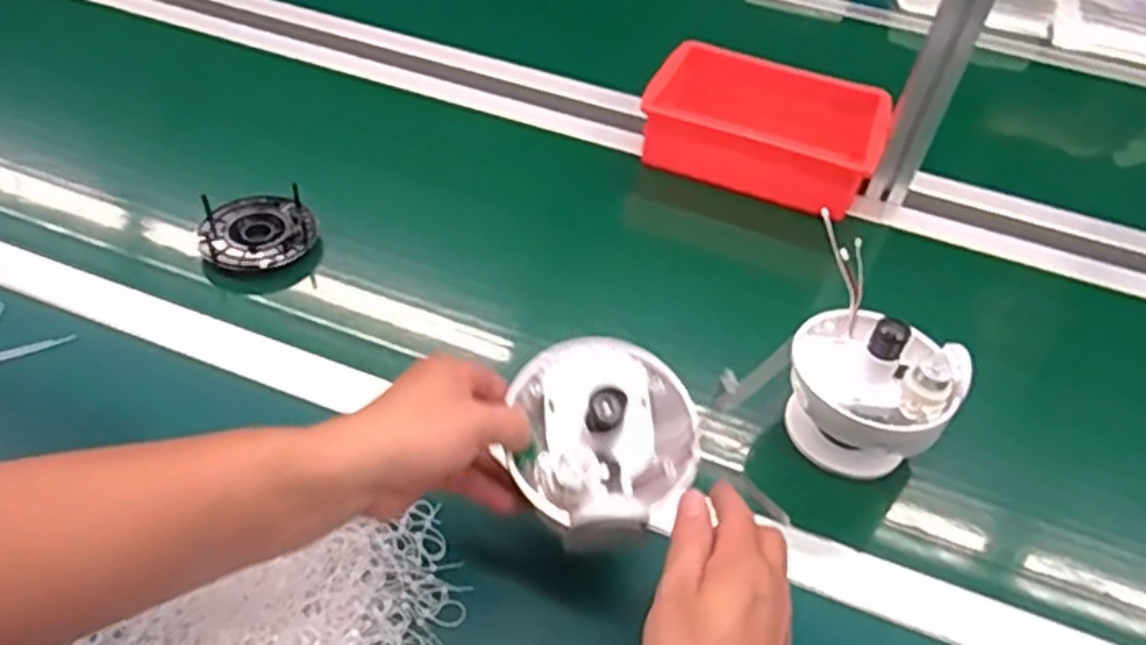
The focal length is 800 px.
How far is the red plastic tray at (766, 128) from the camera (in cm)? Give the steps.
Endpoints: (642, 95), (882, 157)
Real span ≈ 27.0 cm
Span in the image = √((882 − 642)² + (157 − 95)²) = 248 px
Depth = focal length × real span / span in the image = 800 × 27.0 / 248 = 87.1 cm
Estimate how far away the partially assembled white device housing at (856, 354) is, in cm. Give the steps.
Endpoints: (824, 208), (826, 471)
Real span ≈ 19.8 cm
Span in the image = √((826 − 824)² + (471 − 208)²) = 263 px
Depth = focal length × real span / span in the image = 800 × 19.8 / 263 = 60.2 cm
